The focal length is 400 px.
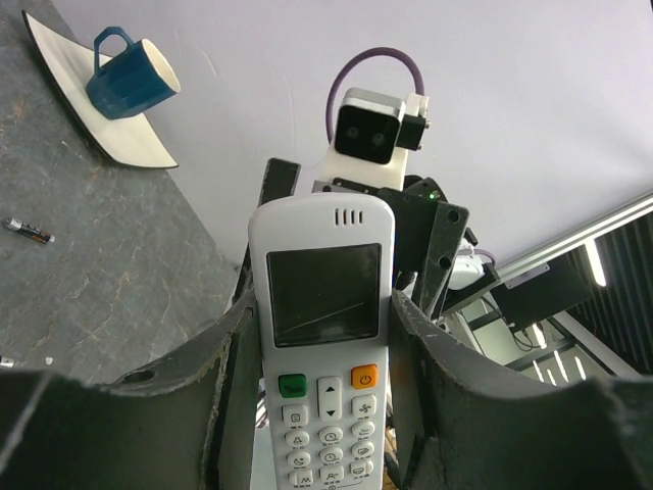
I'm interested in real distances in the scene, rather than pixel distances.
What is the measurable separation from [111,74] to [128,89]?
1.14 inches

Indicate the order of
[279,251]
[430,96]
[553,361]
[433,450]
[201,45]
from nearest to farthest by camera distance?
1. [433,450]
2. [279,251]
3. [201,45]
4. [430,96]
5. [553,361]

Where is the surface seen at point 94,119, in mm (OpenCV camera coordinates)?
(-339, -179, 563)

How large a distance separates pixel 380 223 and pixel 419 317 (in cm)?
3.1

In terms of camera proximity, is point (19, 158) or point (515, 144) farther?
point (515, 144)

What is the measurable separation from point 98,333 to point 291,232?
35.9cm

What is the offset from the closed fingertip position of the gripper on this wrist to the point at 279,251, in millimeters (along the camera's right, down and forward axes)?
(-14, -18, -25)

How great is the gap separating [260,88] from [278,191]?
55.6 centimetres

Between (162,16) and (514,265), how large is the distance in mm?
851

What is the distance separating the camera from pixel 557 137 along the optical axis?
0.808 m

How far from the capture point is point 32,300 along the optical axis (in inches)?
13.40

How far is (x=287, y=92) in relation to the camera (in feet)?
2.455

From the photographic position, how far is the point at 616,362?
3.665 metres

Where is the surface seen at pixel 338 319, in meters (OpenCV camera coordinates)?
(0.002, 0.025, 0.135)

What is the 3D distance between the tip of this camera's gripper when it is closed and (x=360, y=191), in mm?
147

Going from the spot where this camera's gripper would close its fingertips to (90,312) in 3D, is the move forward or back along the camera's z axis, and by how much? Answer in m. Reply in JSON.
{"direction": "forward", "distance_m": 0.247}

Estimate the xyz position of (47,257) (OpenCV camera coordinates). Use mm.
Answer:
(-273, 11, 378)

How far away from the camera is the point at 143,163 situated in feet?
2.057

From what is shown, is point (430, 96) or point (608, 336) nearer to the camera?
point (430, 96)

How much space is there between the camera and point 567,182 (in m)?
0.843

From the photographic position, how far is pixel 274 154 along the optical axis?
0.781m

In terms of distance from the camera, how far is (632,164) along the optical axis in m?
0.838

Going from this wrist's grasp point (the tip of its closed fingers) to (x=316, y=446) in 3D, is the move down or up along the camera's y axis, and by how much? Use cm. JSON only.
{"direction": "down", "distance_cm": 6.0}

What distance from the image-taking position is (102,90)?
571 mm

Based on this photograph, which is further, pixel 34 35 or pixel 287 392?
pixel 34 35

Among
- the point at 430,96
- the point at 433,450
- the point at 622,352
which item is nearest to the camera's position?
the point at 433,450

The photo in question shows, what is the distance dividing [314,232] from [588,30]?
0.875 m
